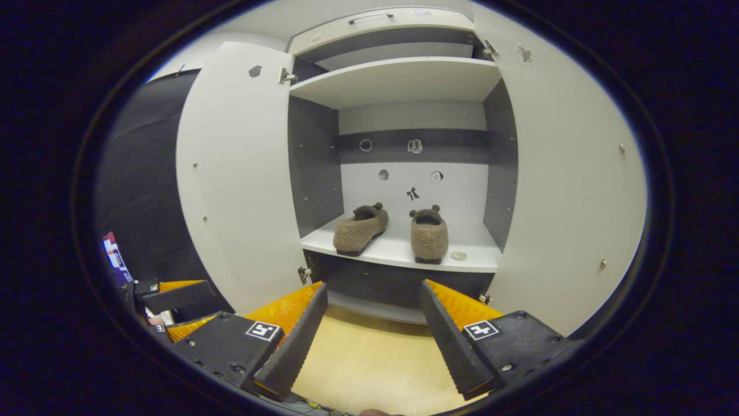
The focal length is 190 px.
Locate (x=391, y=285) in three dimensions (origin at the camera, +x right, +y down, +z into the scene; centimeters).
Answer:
(5.7, 25.5, 52.4)

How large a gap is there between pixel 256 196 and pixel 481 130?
63.8 cm

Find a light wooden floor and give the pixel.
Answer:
(369,358)

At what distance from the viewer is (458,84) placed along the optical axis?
0.312 m

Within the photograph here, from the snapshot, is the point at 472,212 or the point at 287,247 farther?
the point at 472,212

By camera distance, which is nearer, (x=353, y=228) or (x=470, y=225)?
(x=353, y=228)

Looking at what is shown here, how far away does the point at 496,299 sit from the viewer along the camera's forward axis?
25.5cm

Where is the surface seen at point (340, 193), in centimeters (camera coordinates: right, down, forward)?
(-12.0, -7.8, 67.7)

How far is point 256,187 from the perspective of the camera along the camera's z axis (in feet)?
1.021

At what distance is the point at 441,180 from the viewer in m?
0.552

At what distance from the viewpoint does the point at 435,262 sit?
1.120 feet

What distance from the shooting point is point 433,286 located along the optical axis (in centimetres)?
13.0

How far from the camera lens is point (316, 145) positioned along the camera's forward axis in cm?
50.8

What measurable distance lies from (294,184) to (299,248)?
18.5 centimetres

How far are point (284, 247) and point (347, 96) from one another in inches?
20.02

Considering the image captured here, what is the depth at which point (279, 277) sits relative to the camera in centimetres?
36.9

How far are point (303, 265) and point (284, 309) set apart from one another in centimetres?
39.1

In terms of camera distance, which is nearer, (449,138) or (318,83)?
(318,83)
